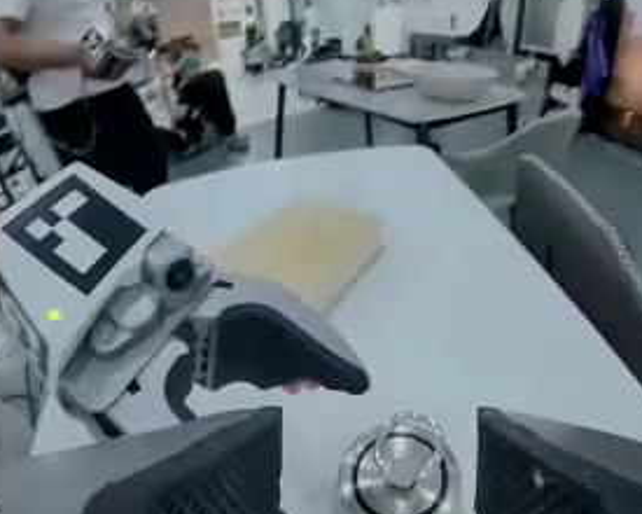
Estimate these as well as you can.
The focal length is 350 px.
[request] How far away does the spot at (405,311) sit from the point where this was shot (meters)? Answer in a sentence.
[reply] It's 0.369 metres away.
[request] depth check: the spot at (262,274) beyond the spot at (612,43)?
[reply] no
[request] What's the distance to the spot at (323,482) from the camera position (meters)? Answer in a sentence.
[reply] It's roughly 0.253 metres from the lens.
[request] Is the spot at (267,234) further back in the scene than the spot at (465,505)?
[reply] yes
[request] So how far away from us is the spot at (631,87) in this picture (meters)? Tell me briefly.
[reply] Somewhere near 2.159 metres.
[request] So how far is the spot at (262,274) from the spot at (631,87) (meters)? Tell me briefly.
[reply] Best guess: 3.548 metres.
